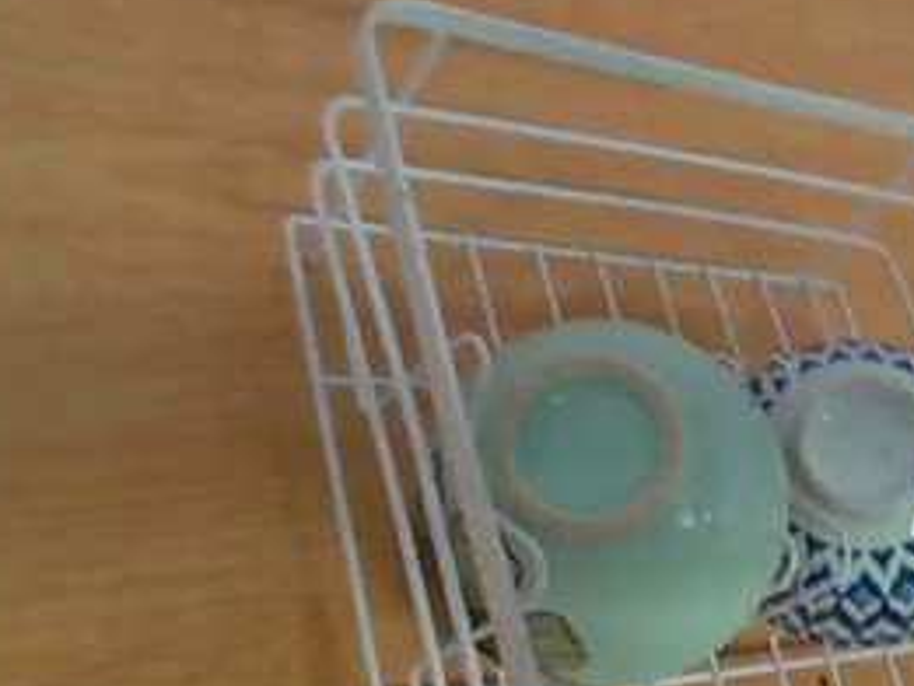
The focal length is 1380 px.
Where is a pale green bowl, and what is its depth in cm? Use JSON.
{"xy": [632, 460], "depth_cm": 38.1}
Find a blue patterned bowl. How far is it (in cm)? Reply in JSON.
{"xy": [887, 442], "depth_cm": 46.6}
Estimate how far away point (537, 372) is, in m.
0.393
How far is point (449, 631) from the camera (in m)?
0.445
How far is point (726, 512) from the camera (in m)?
0.401
